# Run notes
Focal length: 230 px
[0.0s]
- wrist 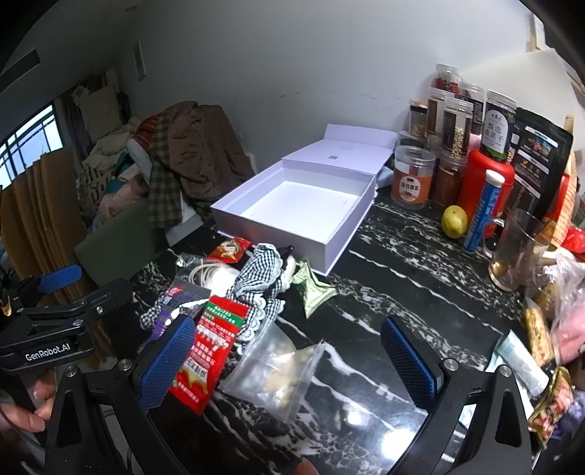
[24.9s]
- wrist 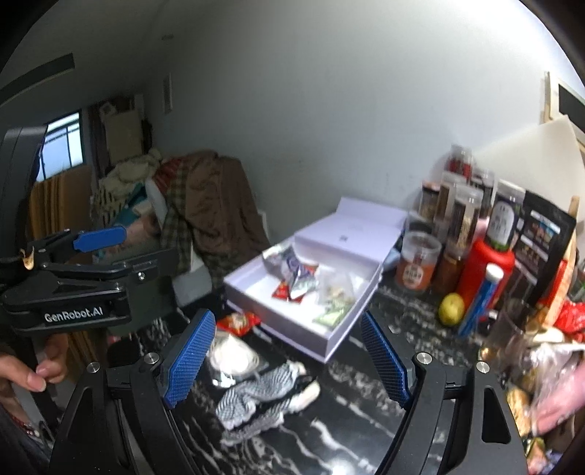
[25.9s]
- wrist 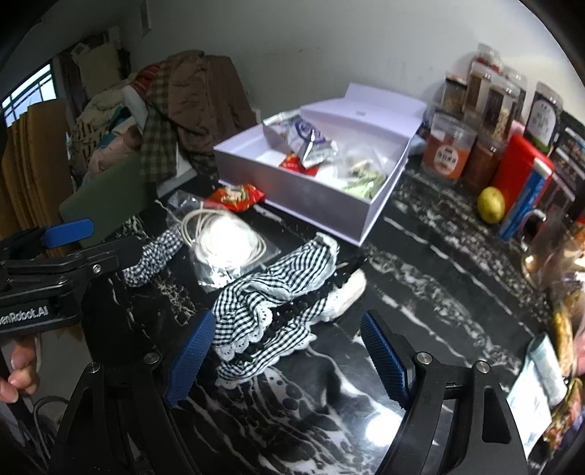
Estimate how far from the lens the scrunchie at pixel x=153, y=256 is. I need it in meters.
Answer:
0.202 meters from the camera.
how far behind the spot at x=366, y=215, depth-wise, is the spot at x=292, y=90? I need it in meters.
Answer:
Around 0.457 meters, I think.
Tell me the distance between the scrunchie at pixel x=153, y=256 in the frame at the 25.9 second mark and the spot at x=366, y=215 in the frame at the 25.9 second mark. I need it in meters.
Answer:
Around 0.216 meters, point to point.
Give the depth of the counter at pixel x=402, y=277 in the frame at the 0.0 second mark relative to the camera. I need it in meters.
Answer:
Around 0.289 meters.
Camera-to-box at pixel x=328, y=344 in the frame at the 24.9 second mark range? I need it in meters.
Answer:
About 0.293 meters.
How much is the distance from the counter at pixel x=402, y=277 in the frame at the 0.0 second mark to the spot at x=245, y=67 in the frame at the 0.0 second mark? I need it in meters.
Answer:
That's roughly 0.934 meters.
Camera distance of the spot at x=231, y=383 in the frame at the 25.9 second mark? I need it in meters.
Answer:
Depth: 0.150 meters.
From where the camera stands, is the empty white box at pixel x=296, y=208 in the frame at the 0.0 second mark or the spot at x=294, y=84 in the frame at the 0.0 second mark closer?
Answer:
The nearer one is the empty white box at pixel x=296, y=208 in the frame at the 0.0 second mark.
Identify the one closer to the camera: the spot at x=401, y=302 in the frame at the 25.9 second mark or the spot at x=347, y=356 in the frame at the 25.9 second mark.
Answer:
The nearer one is the spot at x=347, y=356 in the frame at the 25.9 second mark.
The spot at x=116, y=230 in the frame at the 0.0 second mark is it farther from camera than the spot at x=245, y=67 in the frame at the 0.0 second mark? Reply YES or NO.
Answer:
YES
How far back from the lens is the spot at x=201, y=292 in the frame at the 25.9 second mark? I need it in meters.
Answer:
That's 0.204 meters.
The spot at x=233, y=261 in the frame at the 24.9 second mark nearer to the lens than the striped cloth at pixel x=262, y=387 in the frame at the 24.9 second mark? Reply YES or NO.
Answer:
NO
